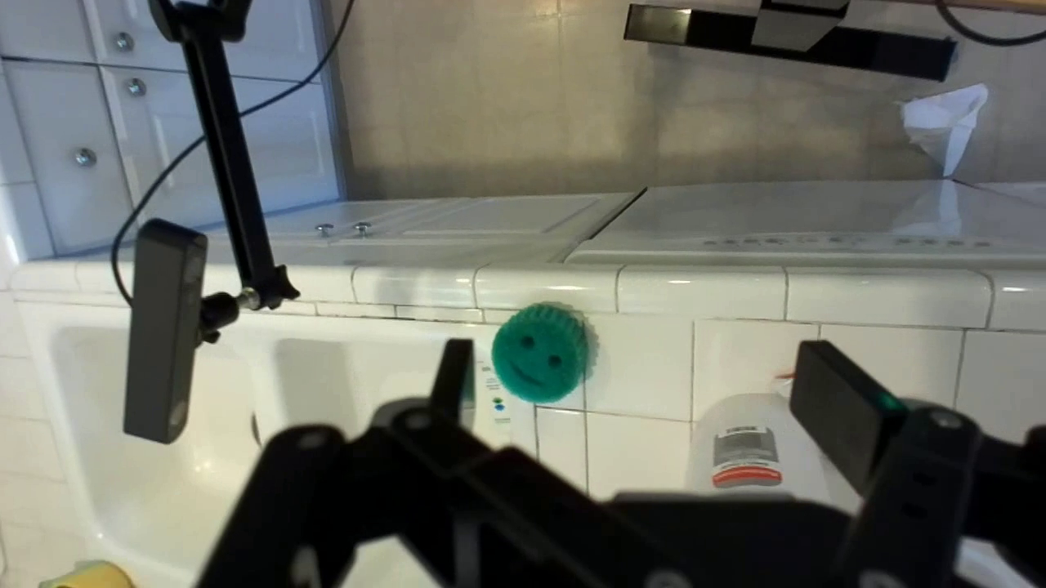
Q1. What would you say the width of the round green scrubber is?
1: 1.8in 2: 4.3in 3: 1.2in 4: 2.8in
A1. 2: 4.3in

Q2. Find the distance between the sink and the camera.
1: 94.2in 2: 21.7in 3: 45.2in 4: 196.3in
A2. 3: 45.2in

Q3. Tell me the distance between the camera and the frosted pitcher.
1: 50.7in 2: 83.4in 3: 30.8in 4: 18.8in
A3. 4: 18.8in

